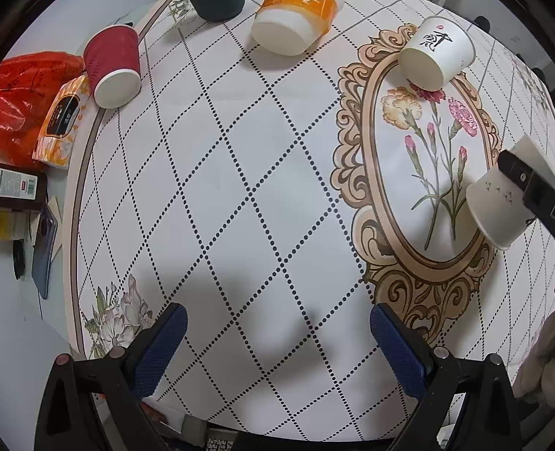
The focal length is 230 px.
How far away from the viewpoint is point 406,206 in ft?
0.532

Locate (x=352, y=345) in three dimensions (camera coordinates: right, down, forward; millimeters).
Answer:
(63, 99, 161)

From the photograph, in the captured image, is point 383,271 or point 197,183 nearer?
point 383,271

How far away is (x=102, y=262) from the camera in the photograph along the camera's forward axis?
0.207 m

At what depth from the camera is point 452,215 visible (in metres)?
0.153

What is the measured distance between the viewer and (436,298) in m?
0.150

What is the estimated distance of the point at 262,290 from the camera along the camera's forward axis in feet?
0.578

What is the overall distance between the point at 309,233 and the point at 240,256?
59 mm

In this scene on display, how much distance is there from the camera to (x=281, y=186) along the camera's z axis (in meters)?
0.179

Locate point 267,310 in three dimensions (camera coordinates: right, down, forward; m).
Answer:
(-0.008, 0.069, 0.174)

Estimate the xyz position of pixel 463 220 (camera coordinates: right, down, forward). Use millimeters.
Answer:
(166, -7, 151)

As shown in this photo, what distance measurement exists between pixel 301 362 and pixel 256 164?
0.172 m

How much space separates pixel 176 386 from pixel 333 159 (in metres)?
0.276

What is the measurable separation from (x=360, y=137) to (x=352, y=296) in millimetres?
132

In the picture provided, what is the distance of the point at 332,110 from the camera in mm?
177

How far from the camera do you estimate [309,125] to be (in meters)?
0.180

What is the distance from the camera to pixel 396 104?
0.551 ft

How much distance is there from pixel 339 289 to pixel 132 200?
0.724ft

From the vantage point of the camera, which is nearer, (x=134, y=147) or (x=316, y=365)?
(x=316, y=365)

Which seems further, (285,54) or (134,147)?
(134,147)

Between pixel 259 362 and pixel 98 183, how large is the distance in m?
0.279
